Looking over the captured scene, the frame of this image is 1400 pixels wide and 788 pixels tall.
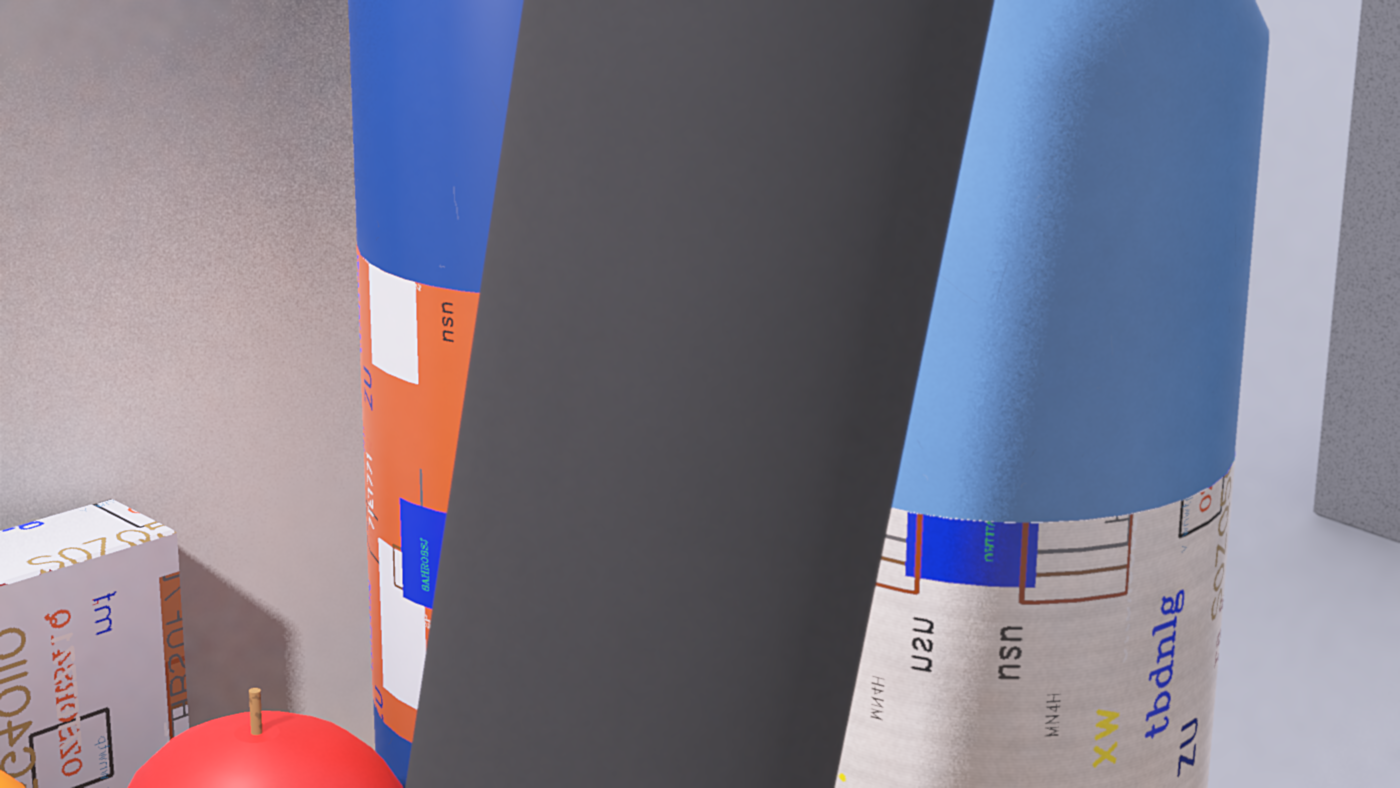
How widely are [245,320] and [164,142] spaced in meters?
0.05

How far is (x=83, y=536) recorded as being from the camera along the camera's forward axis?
0.61 metres

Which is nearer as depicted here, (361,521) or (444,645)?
(444,645)

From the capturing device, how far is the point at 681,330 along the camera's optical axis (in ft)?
0.99

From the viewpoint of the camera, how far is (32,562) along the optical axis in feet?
1.95

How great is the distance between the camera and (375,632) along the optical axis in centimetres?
62.2

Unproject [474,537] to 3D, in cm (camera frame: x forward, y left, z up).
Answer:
(32.2, 2.8, -1.8)

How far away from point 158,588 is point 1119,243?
0.918 feet

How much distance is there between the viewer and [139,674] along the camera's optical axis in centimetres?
61.8

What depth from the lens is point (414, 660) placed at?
606 millimetres

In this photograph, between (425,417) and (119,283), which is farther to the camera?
(119,283)

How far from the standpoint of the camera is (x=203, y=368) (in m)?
0.64

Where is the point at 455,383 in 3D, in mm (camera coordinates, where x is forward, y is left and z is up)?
(575, 54, 2)

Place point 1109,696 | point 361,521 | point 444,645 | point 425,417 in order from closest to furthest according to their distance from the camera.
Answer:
1. point 444,645
2. point 1109,696
3. point 425,417
4. point 361,521

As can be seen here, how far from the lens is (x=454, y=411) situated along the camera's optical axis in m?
0.58

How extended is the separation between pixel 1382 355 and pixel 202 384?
77.61 inches

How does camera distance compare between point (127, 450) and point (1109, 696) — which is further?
point (127, 450)

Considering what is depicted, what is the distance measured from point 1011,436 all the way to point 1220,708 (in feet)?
5.82

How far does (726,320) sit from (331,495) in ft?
1.24

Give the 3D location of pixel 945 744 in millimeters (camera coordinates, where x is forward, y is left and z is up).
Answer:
(461, -43, -62)

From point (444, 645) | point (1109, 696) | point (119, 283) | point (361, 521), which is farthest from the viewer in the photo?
point (361, 521)

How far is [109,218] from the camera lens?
61.4 centimetres

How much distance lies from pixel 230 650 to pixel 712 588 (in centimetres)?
37.6
